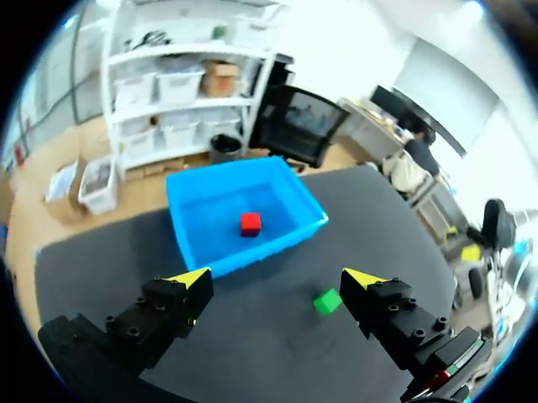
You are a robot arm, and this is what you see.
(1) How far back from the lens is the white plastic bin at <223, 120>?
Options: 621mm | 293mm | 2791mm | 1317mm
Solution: 1317mm
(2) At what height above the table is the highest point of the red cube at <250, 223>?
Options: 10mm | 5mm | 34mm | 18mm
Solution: 34mm
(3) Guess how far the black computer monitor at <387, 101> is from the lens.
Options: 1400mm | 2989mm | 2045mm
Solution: 2045mm
